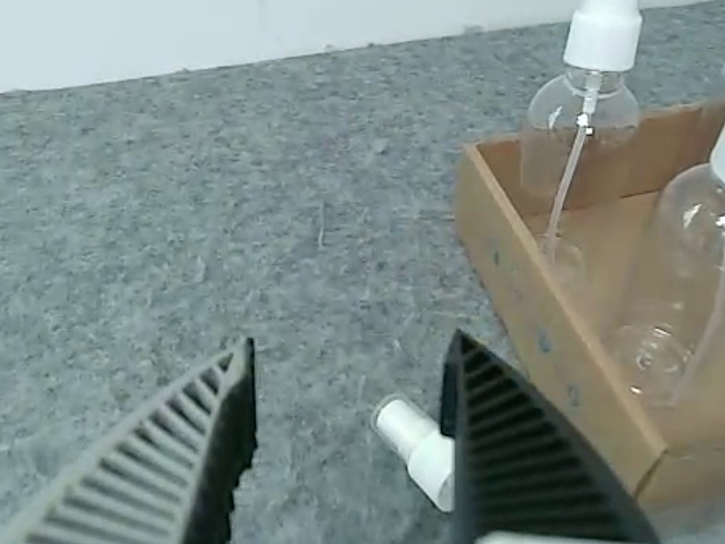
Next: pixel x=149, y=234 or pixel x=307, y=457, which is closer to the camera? Pixel x=307, y=457
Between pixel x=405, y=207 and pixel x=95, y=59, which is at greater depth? Pixel x=95, y=59
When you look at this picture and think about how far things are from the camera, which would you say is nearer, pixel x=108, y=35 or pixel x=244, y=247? Pixel x=244, y=247
